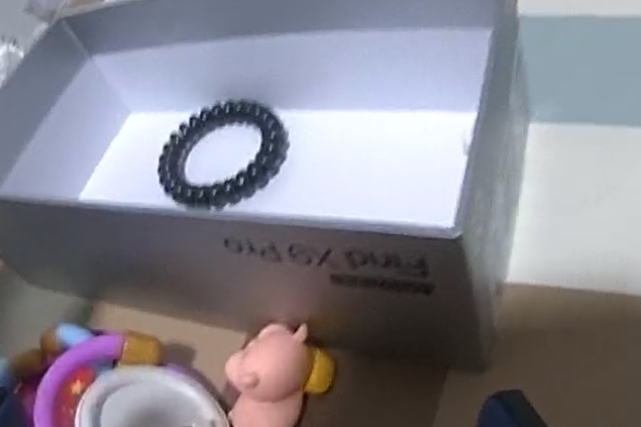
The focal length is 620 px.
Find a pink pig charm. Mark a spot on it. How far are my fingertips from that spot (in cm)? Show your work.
Where the fingertips would meet: at (260, 395), depth ≈ 12.9 cm
Pink pig charm: at (276, 366), depth ≈ 15.8 cm
Forward = object depth - fingertip depth = 15.8 - 12.9 = 2.9 cm
Right of the fingertips ≈ 0.4 cm
Down from the fingertips ≈ 0.0 cm
Total distance = sqrt(forward^2 + right^2 + down^2) = sqrt(2.9^2 + 0.4^2 + 0.0^2) = 2.9 cm
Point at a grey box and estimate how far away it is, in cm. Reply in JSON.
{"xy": [382, 229], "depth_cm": 12.0}
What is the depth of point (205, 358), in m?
0.19
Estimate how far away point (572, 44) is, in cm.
21.0
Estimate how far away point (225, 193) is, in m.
0.22
